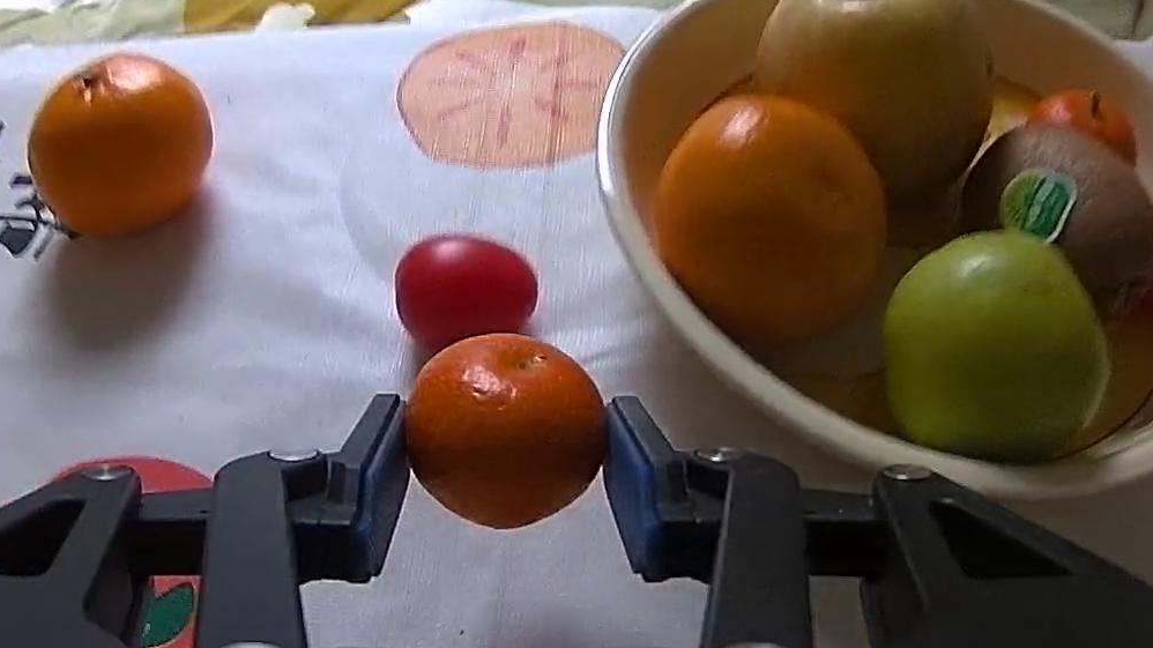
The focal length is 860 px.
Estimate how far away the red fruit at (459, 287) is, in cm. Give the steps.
True size ≈ 3.5 cm
Edge pixels: (396, 302), (532, 270)
Size in the image = √((532 − 396)² + (302 − 270)²) = 140 px
Distance = focal length × true size ÷ size in the image = 860 × 3.5 ÷ 140 = 21.5 cm
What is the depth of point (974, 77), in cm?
20.3
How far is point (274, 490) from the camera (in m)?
0.090
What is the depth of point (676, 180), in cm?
19.4
